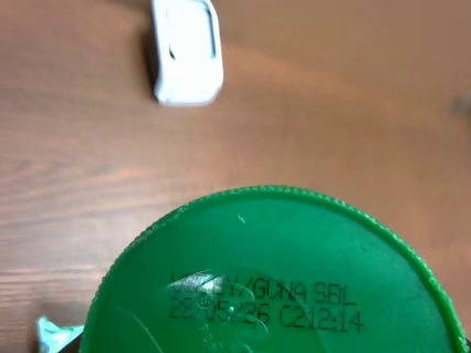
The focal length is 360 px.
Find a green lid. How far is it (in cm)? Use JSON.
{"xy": [269, 299], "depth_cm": 6.7}
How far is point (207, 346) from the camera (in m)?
0.07
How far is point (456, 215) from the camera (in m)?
0.84
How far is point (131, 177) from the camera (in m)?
0.46
